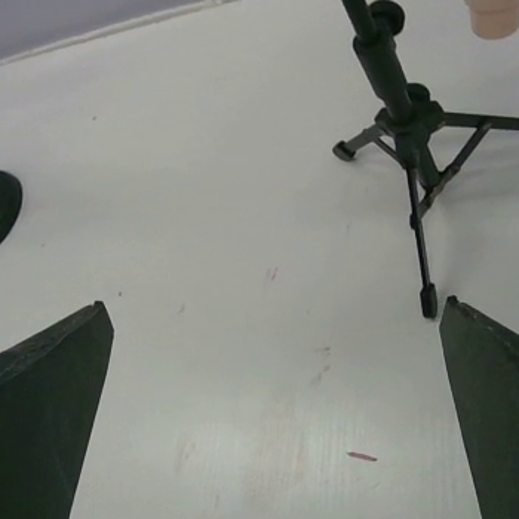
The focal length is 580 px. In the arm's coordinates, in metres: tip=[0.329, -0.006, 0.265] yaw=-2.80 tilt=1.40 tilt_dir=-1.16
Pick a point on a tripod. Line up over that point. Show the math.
Tripod: at (411, 117)
Spot straight below the gripper: (453, 461)
Offset right in the image ≈ 0.020 m (measured parallel to the ground, though from here the point appears left of the landing spot)
Offset up in the image ≈ 0.172 m
Image right, in the arm's axes = (cos(yaw), sin(yaw)) = (cos(-2.80), sin(-2.80)) = (-0.942, -0.335)
Image up, in the arm's axes = (-sin(yaw), cos(yaw)) = (0.335, -0.942)
Move = offset right × image right + offset up × image up = 0.020 × (-0.942, -0.335) + 0.172 × (0.335, -0.942) = (0.039, -0.169) m
Goal = tip + move = (0.329, -0.006) + (0.039, -0.169) = (0.368, -0.175) m
Distance to move = √(0.039² + (-0.169)²) = 0.173 m
Lined up before the move (within 0.02 m)? 0.173 ≥ 0.02, so no
